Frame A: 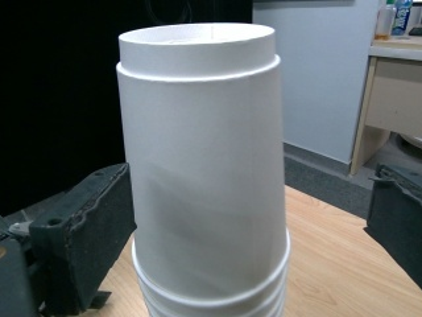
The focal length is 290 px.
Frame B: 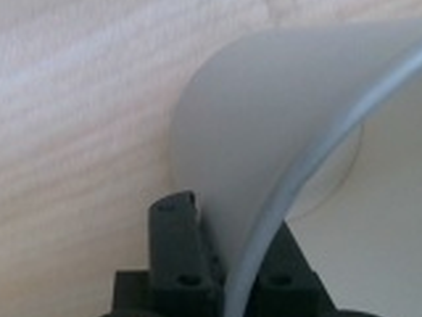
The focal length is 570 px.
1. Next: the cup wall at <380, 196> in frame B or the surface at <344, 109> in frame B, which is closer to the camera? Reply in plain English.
Between the surface at <344, 109> in frame B and the cup wall at <380, 196> in frame B, the nearer to the camera turns out to be the surface at <344, 109> in frame B.
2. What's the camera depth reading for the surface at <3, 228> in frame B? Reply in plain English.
Looking through the camera, the surface at <3, 228> in frame B is about 188 millimeters away.
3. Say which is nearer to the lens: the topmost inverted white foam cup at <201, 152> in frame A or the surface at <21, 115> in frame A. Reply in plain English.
The nearer to the camera, of the topmost inverted white foam cup at <201, 152> in frame A and the surface at <21, 115> in frame A, is the topmost inverted white foam cup at <201, 152> in frame A.
